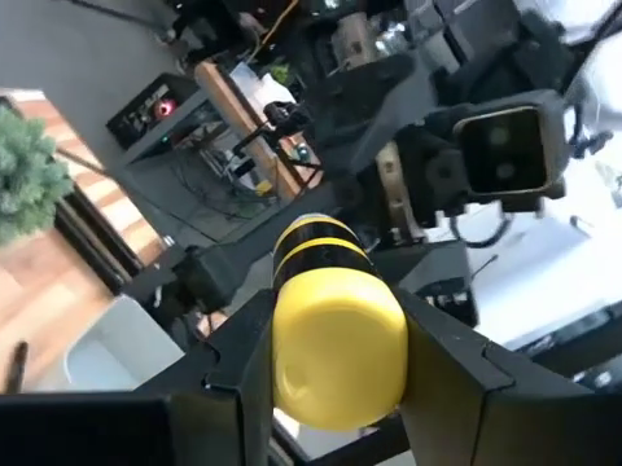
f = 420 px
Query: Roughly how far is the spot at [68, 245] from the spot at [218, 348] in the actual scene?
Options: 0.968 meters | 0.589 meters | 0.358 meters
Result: 0.589 meters
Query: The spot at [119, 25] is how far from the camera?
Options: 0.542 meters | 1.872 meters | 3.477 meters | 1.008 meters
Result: 3.477 meters
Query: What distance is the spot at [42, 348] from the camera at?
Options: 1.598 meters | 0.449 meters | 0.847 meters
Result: 0.449 meters
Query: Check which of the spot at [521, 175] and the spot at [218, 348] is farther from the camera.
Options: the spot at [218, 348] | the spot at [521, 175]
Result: the spot at [521, 175]
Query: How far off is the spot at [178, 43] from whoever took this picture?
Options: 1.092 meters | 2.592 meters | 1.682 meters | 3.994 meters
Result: 3.994 meters
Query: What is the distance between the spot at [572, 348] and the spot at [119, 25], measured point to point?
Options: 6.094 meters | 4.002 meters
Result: 4.002 meters
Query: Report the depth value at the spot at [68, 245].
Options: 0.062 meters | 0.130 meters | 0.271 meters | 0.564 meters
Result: 0.564 meters
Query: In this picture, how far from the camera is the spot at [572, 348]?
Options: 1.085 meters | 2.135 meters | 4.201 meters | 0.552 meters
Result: 0.552 meters
